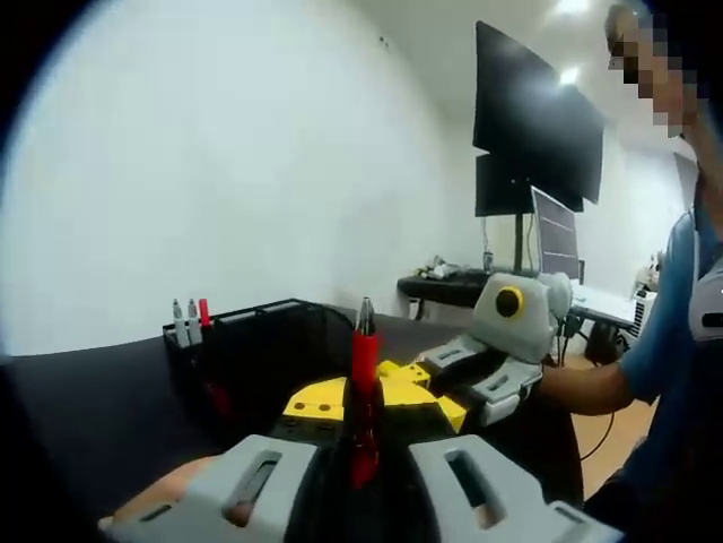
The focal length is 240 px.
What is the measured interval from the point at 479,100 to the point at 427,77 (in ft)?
5.556

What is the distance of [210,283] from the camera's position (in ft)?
1.551

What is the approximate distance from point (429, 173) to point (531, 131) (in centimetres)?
118.5

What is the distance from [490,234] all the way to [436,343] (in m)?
1.918

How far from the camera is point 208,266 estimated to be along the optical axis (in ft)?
1.525

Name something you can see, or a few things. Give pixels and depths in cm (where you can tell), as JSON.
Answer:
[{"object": "black mesh holder", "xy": [254, 339]}, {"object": "dark counter", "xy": [103, 395]}, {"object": "red pen", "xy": [364, 373], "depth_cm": 10.6}]

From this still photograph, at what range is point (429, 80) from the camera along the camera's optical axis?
4.934ft

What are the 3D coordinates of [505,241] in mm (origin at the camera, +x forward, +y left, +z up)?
(1936, -1286, 278)

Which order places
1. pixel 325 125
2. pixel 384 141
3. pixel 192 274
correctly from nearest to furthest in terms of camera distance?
pixel 192 274
pixel 325 125
pixel 384 141

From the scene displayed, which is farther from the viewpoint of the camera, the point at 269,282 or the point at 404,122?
the point at 404,122

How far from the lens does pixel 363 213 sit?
0.960m

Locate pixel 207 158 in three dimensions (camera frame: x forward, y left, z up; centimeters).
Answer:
(41.5, 36.5, 25.8)

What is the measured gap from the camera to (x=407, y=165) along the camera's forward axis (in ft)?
4.102

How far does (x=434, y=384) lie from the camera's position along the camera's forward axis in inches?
6.20

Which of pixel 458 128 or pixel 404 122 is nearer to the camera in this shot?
pixel 404 122

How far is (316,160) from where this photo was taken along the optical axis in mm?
714

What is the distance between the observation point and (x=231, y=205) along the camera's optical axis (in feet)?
1.630

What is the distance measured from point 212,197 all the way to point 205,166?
7.7 cm
